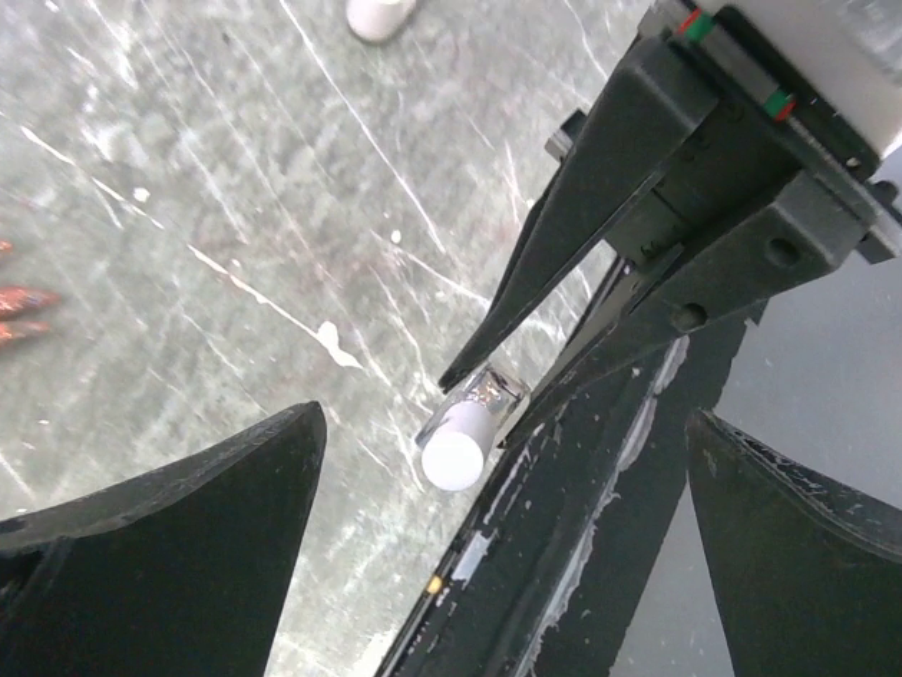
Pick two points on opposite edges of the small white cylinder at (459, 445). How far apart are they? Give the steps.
Physical span ≈ 1.4 cm
Endpoints: (434, 433), (484, 458)
Span in pixels = √((484 − 434)² + (458 − 433)²) = 56 px
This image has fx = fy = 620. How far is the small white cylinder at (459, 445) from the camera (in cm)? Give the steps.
Distance from the camera = focal length × physical span / span in pixels = 620 × 1.4 / 56 = 15.5 cm
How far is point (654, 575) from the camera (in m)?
0.408
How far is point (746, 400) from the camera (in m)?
0.482
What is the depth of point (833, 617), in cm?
7.7
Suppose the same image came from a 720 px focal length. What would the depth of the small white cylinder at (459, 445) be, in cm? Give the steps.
Distance from the camera = focal length × physical span / span in pixels = 720 × 1.4 / 56 = 18.0 cm
